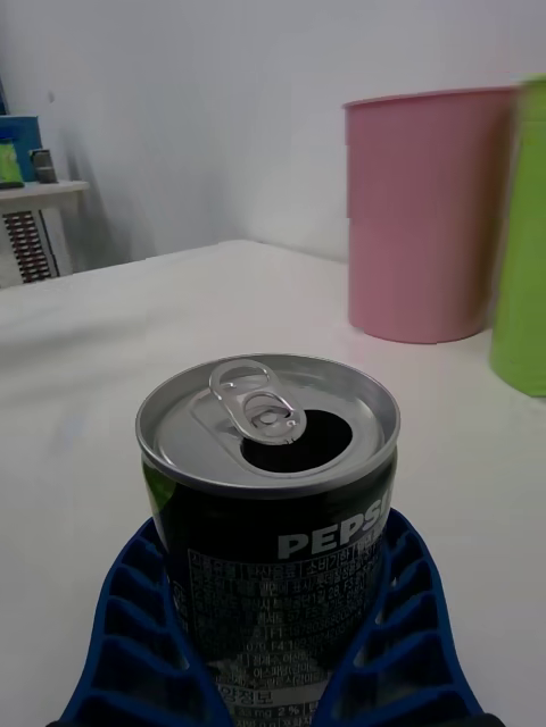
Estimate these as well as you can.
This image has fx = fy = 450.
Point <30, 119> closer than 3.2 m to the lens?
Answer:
Yes.
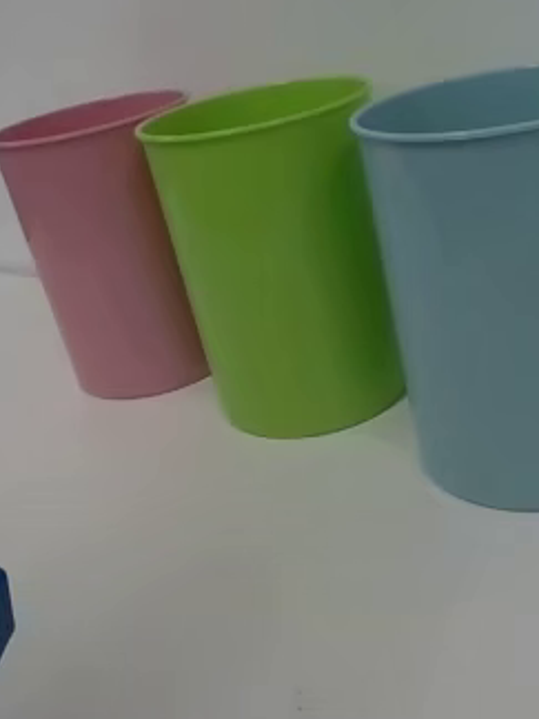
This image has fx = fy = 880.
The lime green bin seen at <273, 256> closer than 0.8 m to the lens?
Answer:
Yes.
